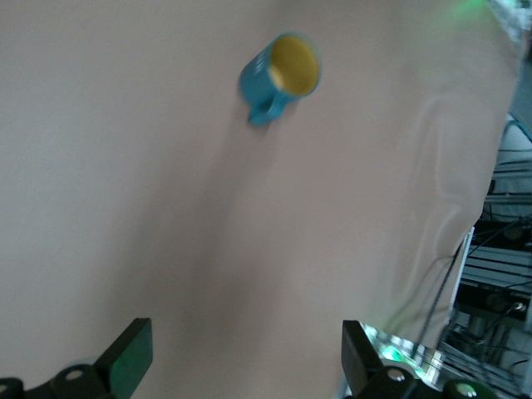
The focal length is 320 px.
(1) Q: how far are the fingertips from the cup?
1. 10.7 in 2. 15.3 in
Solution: 2.
